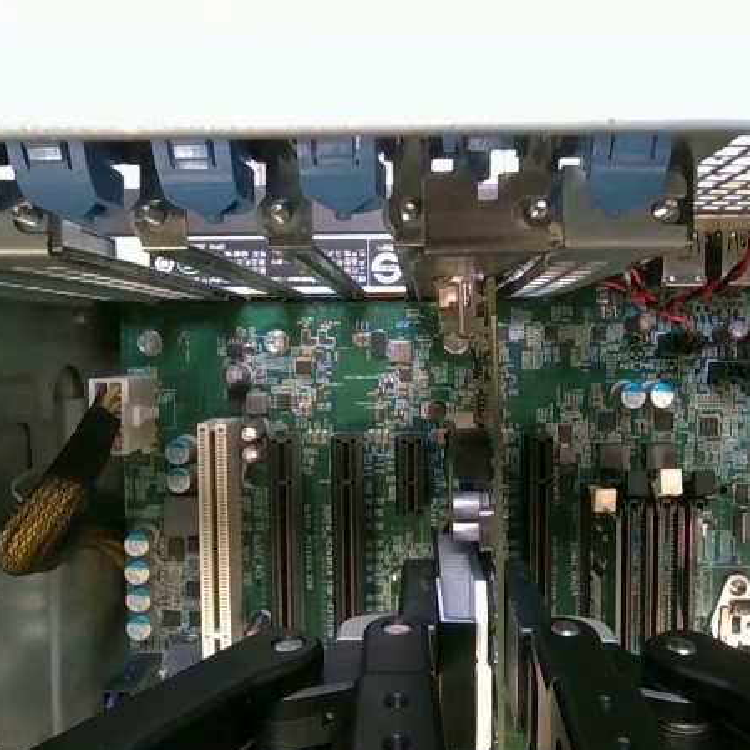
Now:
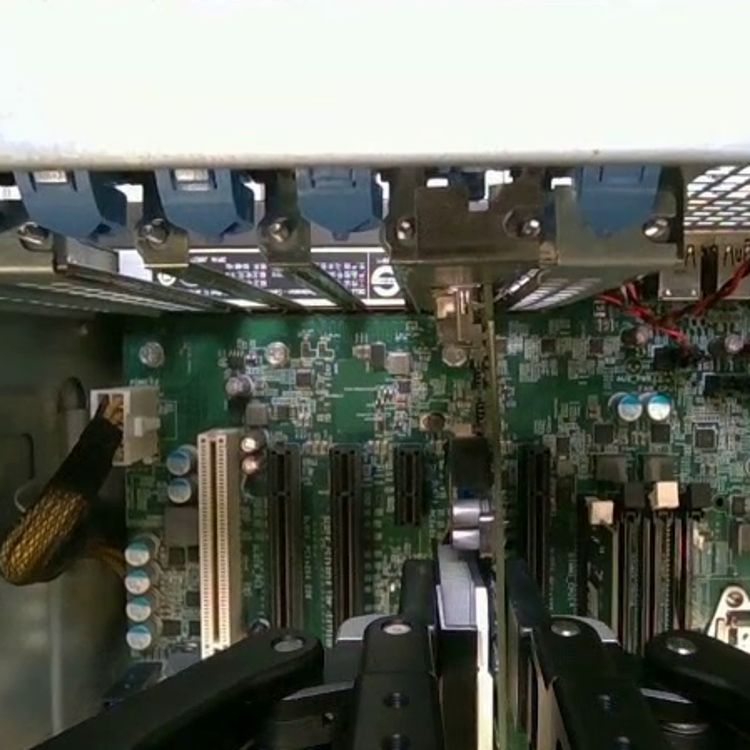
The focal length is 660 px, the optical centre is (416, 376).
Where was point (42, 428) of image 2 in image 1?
[39, 417]
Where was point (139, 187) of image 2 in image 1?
[136, 168]
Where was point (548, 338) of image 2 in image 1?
[551, 325]
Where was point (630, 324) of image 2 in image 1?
[633, 311]
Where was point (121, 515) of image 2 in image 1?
[119, 505]
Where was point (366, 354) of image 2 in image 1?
[367, 342]
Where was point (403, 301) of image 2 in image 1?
[404, 288]
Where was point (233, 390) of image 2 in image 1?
[232, 378]
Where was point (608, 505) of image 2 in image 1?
[612, 493]
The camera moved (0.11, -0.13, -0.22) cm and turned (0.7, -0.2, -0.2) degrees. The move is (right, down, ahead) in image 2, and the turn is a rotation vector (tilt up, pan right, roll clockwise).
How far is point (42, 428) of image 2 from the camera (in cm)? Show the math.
In image 1: (39, 417)
Lens distortion: small
With the camera's turn undone = (39, 417) rotated by (-0.7, 0.2, 0.2) degrees = (42, 424)
Shift in y = 424 - 428 = -4 px, too small to triangulate
Depth ~ 18.6 cm
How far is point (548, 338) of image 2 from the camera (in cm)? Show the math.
In image 1: (551, 325)
Lens distortion: small
With the camera's turn undone = (551, 325) rotated by (-0.7, 0.2, 0.2) degrees = (553, 334)
Shift in x = 553 - 548 = 5 px, too small to triangulate
Depth ~ 21.6 cm
